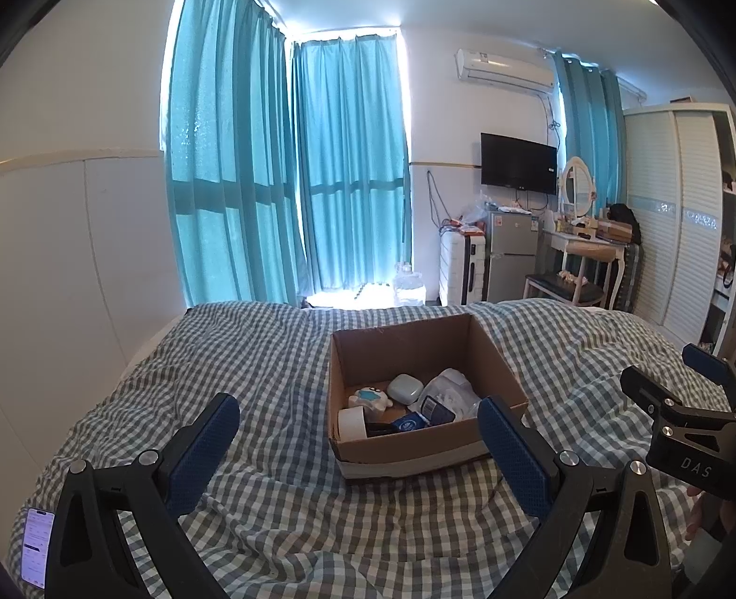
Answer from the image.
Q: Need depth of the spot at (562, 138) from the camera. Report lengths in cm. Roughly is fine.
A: Around 185 centimeters.
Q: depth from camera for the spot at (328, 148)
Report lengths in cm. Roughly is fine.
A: Around 217 centimeters.
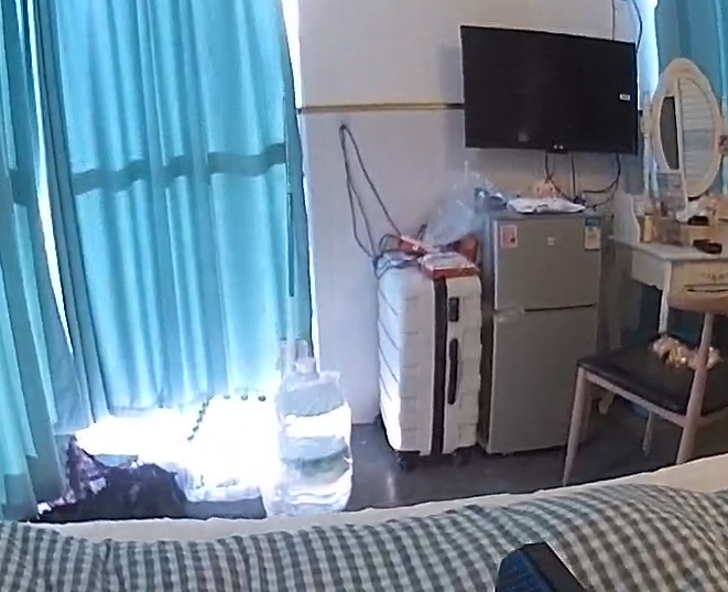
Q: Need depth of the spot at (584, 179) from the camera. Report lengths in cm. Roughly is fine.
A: Around 247 centimeters.
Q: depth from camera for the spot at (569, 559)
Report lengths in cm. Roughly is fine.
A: Around 57 centimeters.
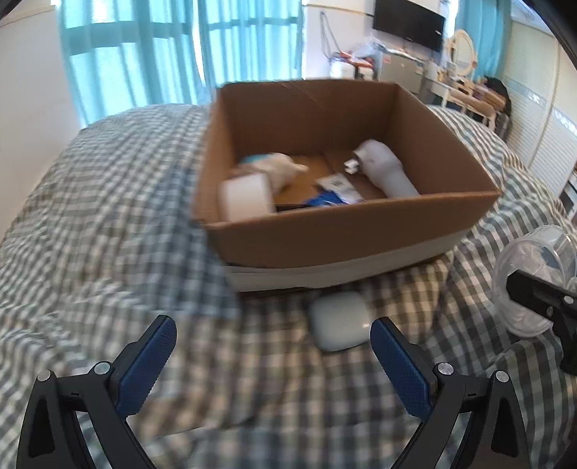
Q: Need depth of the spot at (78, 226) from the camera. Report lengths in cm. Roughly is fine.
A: Around 21 centimeters.
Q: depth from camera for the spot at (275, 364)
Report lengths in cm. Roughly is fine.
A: Around 15 centimeters.
